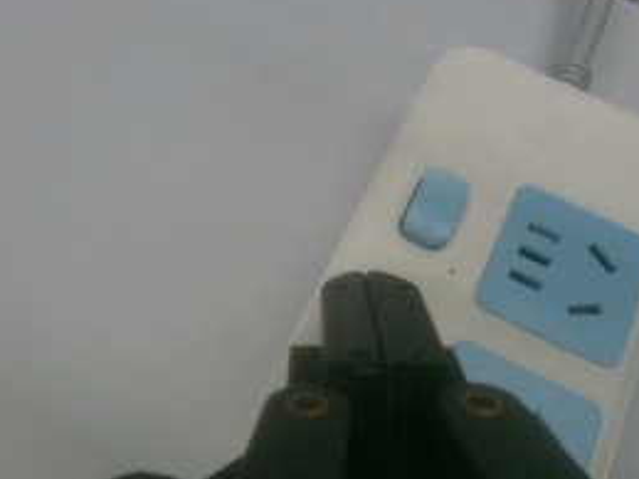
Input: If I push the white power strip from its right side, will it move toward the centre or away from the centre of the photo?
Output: toward the centre
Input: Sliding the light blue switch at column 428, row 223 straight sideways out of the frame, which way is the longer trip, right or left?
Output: left
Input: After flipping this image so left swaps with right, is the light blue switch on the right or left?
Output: left
